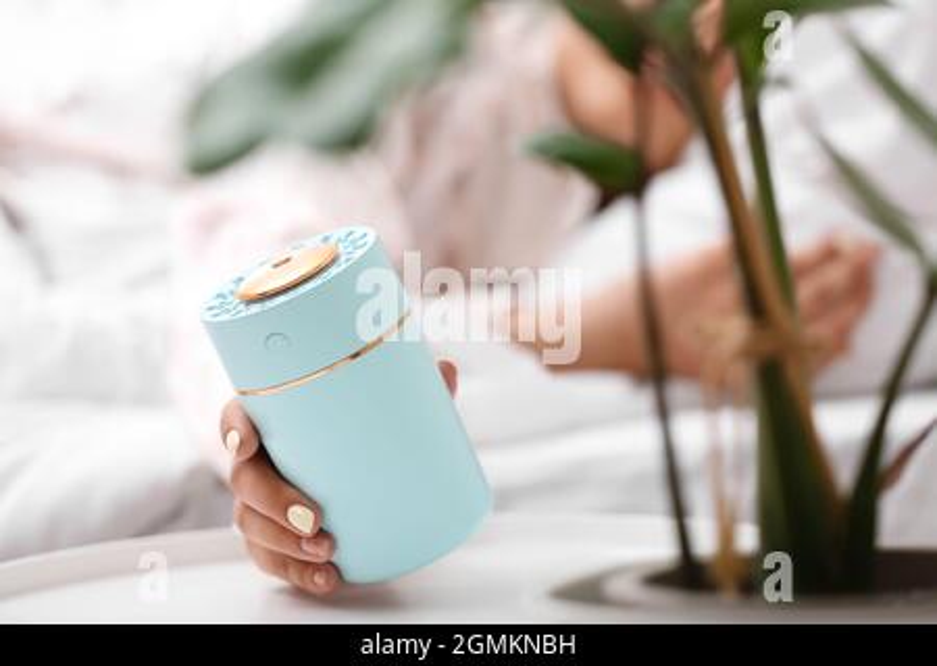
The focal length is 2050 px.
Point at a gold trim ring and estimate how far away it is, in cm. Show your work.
Location: (330, 365)
Edges: (238, 394), (409, 315)
Size in pixels = √((409 - 238)² + (394 - 315)²) = 188 px
Real size ≈ 7.4 cm
Distance = focal length × real size / size in pixels = 2050 × 7.4 / 188 = 80.7 cm
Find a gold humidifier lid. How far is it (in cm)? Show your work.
Location: (288, 271)
Edges: (238, 294), (336, 248)
Size in pixels = √((336 - 238)² + (294 - 248)²) = 108 px
Real size ≈ 4.3 cm
Distance = focal length × real size / size in pixels = 2050 × 4.3 / 108 = 81.6 cm
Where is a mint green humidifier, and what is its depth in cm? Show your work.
Location: (352, 402)
Edges: (277, 257), (432, 560)
Size in pixels = √((432 - 277)² + (560 - 257)²) = 340 px
Real size ≈ 13.6 cm
Distance = focal length × real size / size in pixels = 2050 × 13.6 / 340 = 82.0 cm
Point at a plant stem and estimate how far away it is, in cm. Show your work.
Location: (777, 381)
Edges: (706, 69), (819, 590)
Size in pixels = √((819 - 706)² + (590 - 69)²) = 533 px
Real size ≈ 21.1 cm
Distance = focal length × real size / size in pixels = 2050 × 21.1 / 533 = 81.2 cm
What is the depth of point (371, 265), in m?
0.815
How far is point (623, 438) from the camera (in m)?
0.894
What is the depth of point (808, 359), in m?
0.823
